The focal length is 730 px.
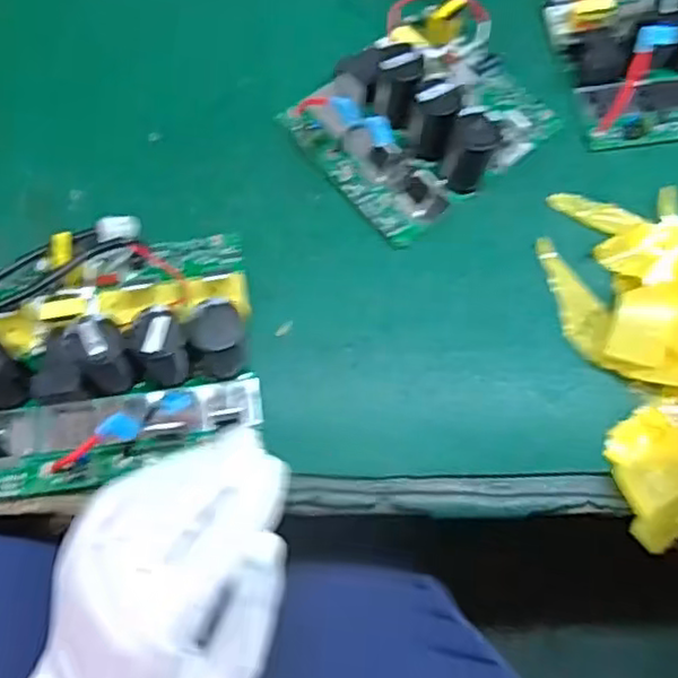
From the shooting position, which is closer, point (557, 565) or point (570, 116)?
point (570, 116)

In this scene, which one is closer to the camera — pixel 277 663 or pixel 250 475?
pixel 250 475

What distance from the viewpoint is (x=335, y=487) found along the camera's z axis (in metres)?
0.40

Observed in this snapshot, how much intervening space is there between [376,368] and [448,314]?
0.06m

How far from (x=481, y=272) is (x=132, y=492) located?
0.781ft

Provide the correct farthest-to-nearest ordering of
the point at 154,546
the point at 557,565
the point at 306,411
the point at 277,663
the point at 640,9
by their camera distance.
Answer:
the point at 557,565 → the point at 277,663 → the point at 640,9 → the point at 306,411 → the point at 154,546

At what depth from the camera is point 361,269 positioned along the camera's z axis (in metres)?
0.44

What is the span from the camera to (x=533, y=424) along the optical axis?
41.7cm

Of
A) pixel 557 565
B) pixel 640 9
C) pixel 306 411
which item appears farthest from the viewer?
pixel 557 565

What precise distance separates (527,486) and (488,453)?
0.03m

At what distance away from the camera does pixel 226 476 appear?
320 mm

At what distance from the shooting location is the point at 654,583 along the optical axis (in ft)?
3.64

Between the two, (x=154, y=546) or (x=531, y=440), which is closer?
(x=154, y=546)

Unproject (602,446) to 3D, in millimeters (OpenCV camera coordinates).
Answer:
(139, 55, 413)

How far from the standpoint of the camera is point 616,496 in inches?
16.03

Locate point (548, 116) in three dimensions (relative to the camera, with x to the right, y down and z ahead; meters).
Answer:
(0.134, -0.146, 0.474)

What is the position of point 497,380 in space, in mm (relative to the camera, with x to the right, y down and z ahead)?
(87, 21, 424)

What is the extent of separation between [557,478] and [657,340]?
0.09 meters

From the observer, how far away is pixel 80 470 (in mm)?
388

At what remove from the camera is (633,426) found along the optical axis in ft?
1.36

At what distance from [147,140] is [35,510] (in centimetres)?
23.8

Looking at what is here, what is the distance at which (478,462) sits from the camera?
1.327ft

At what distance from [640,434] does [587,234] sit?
121 millimetres
